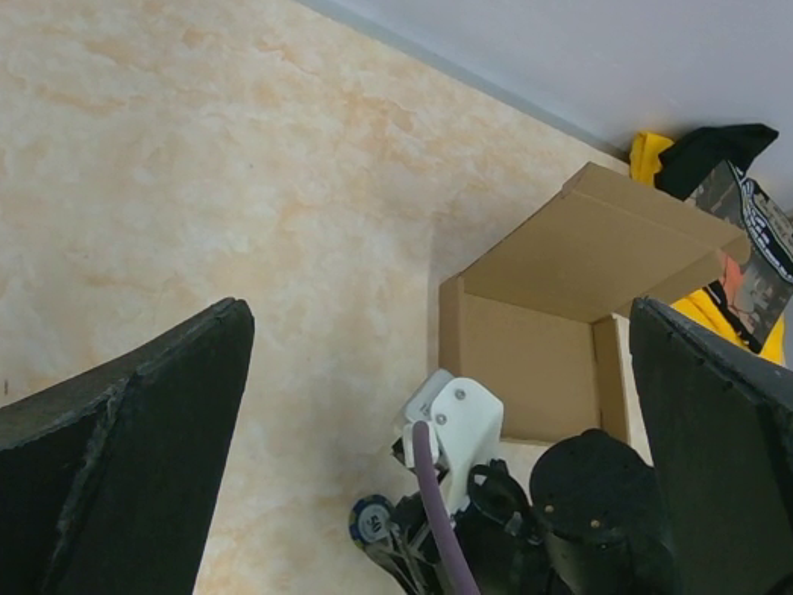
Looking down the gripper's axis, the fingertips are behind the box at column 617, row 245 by 27.1 centimetres.
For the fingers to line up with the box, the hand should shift 15.3 centimetres right.
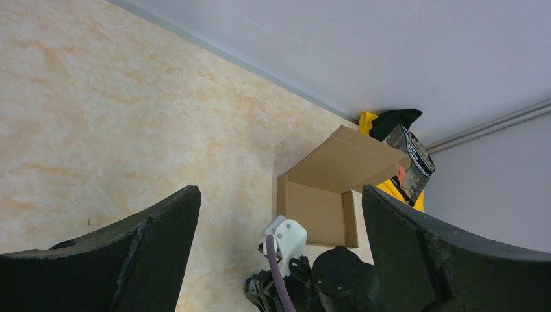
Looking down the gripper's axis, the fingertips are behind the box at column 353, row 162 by 27.3 centimetres.
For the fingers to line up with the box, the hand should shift 14.6 centimetres right.
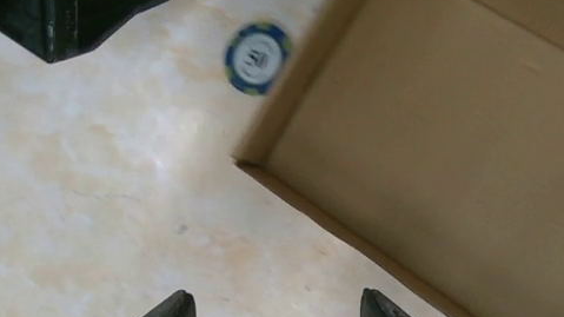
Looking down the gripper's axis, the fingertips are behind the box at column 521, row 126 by 11.7 centimetres.
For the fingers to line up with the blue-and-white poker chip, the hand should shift 1.4 centimetres left.
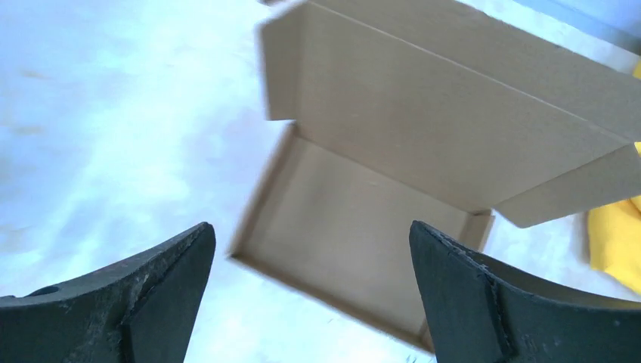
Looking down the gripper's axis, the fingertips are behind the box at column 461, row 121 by 8.2 centimetres.
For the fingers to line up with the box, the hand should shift 9.3 centimetres right.
